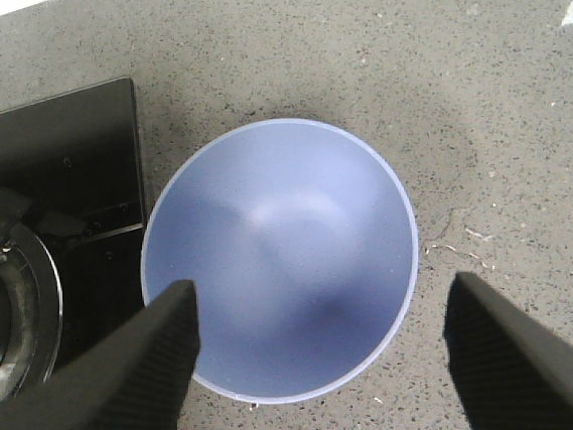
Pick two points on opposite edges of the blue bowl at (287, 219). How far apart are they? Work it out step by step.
True span: about 15.1 cm
Opposite edges: (209, 143), (357, 372)
Apparent span = sqrt((357 - 209)^2 + (372 - 143)^2) = 273 px
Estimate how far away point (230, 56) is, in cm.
39.8
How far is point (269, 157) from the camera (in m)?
0.309
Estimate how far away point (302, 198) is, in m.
0.335
